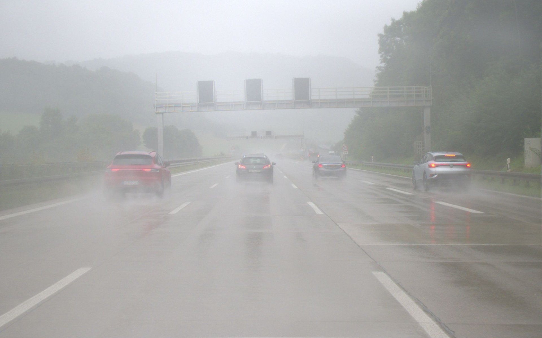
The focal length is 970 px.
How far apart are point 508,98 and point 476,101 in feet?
17.7

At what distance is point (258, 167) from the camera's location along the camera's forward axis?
4491 cm

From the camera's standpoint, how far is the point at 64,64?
90.5ft

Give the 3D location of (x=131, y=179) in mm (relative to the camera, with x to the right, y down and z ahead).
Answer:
(-4275, 437, 30050)

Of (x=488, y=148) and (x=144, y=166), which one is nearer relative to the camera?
(x=144, y=166)

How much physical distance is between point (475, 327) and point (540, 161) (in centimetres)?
4351

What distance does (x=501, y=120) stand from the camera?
5678 centimetres

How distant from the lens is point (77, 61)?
27683 mm

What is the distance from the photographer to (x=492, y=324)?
8.73m

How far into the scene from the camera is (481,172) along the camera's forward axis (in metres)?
37.1

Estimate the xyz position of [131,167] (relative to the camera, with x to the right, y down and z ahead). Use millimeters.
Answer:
(-4281, 49, 30078)

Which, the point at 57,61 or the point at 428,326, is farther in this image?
the point at 57,61

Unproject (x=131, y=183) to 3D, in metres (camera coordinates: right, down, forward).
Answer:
(-4.27, 0.55, 30.03)

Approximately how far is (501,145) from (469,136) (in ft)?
15.0

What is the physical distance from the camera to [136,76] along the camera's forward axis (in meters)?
27.9

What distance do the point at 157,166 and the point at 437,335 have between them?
22.7 meters

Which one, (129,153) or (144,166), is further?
(144,166)

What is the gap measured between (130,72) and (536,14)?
462 inches

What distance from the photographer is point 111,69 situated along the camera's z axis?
91.6 feet

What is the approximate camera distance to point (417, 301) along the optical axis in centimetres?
1003

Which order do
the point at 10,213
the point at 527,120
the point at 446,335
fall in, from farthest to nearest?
1. the point at 527,120
2. the point at 10,213
3. the point at 446,335

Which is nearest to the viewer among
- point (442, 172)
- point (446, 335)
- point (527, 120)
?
point (446, 335)

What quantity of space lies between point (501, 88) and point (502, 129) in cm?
254
